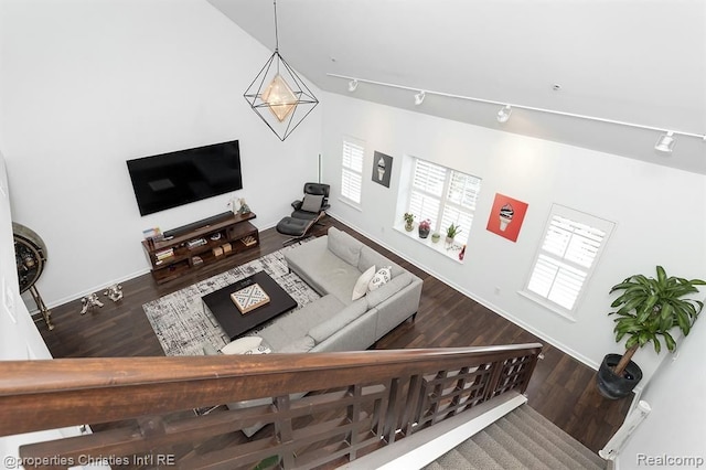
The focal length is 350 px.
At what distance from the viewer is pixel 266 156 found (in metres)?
6.89

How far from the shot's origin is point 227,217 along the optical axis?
660 cm

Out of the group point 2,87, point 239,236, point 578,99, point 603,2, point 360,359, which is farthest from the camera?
point 239,236

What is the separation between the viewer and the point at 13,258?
2.77 meters

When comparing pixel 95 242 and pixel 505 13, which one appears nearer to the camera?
pixel 505 13

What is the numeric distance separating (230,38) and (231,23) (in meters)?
0.21

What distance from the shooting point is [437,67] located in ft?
12.4

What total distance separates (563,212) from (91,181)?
6.51m

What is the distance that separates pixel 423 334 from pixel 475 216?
1989mm

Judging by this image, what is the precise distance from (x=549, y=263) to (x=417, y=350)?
4.06 meters

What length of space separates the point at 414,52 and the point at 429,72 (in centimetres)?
35

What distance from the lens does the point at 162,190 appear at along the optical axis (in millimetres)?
5707

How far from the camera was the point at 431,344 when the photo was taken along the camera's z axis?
488cm

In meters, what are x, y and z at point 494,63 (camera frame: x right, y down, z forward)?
(1.31, -1.58, 3.20)

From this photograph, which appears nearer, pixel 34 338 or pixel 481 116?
pixel 34 338

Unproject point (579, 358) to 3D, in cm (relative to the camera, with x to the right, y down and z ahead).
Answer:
(312, 169, 477)

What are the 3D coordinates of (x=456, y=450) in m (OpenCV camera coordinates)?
(0.65, 1.35, 2.17)

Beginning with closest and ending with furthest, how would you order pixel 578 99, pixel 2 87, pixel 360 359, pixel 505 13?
pixel 360 359 → pixel 505 13 → pixel 578 99 → pixel 2 87

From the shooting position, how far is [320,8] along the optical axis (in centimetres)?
379

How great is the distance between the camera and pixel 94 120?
188 inches

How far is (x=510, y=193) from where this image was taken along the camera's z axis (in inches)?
191

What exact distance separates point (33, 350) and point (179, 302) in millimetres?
3249

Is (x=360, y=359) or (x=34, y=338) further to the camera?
(x=34, y=338)
